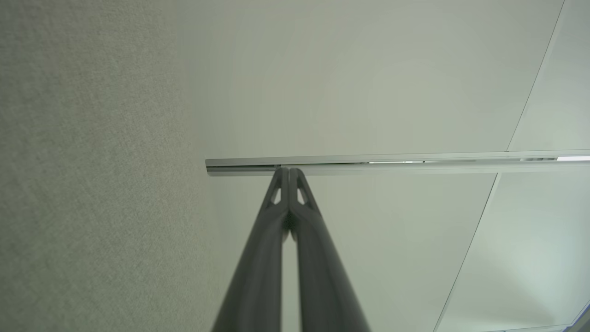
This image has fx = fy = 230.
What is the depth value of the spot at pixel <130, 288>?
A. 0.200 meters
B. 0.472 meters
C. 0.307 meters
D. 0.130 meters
A. 0.200 meters
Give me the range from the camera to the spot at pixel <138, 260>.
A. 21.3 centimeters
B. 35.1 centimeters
A. 21.3 centimeters
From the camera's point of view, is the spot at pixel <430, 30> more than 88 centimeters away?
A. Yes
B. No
B. No
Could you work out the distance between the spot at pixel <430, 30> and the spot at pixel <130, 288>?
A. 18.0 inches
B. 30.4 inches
B. 30.4 inches
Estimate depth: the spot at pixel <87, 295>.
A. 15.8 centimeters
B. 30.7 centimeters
A. 15.8 centimeters
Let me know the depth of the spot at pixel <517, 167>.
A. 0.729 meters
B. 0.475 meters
A. 0.729 meters
